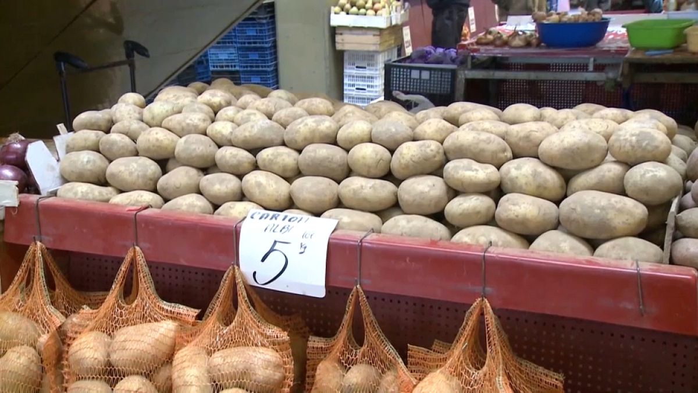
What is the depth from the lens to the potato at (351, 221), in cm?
194.7
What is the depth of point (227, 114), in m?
2.420
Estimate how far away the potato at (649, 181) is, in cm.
174.2
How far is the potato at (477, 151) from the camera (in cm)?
195.6
